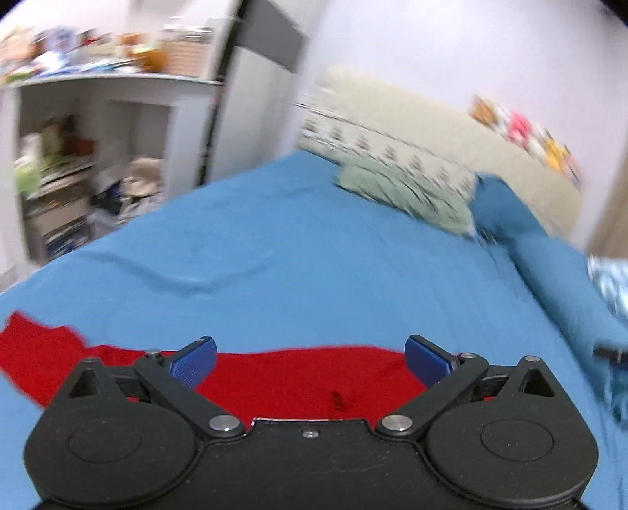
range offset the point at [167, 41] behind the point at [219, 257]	7 cm.
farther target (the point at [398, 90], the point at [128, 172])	The point at [398, 90].
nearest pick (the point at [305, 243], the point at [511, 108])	The point at [305, 243].
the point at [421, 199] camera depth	113 cm.
